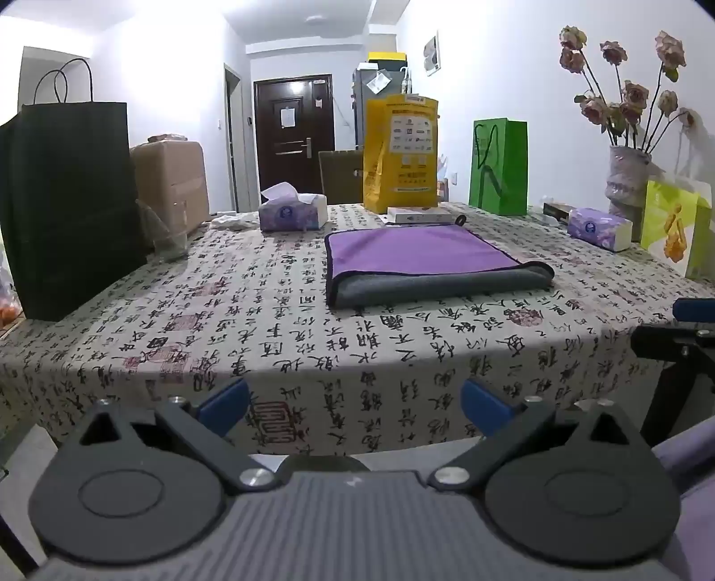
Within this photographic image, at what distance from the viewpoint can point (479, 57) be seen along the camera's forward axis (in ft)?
4.726

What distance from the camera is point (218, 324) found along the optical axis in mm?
337

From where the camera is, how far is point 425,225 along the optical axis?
2.338ft

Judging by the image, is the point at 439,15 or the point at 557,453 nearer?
the point at 557,453

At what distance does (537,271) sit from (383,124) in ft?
1.803

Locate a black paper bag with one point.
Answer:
[67,200]

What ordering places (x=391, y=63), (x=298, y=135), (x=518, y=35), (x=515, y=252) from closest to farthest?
(x=515, y=252), (x=518, y=35), (x=391, y=63), (x=298, y=135)

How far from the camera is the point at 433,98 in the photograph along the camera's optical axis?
2.321 metres

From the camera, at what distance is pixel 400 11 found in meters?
2.617

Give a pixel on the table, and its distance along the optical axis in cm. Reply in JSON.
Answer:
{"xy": [250, 321], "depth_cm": 34.2}

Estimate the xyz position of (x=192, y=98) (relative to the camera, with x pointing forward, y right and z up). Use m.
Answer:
(2.366, -1.466, 1.801)

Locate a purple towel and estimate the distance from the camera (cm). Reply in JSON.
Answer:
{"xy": [416, 252], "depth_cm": 51.5}

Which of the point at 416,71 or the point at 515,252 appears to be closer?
the point at 515,252

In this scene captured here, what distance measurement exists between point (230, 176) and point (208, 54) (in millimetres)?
1477

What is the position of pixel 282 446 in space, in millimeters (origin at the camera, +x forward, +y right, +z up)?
(295, -70, -143)

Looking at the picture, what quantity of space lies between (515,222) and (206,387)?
0.766 meters

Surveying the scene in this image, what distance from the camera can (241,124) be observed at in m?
3.895

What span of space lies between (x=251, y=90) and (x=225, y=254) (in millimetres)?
4795

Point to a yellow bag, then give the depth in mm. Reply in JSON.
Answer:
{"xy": [399, 151], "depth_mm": 754}

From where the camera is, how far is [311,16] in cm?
297.9

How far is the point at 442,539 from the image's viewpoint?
4.2cm
